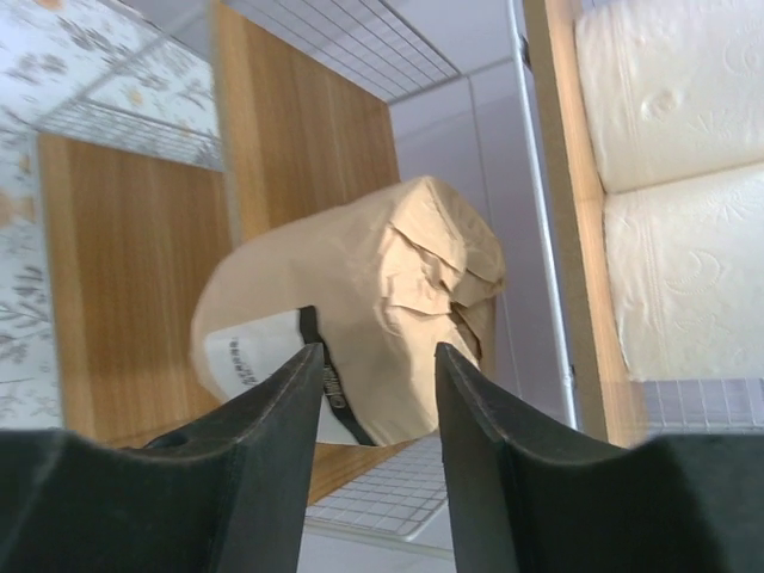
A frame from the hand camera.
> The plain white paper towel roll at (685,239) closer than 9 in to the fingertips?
Yes
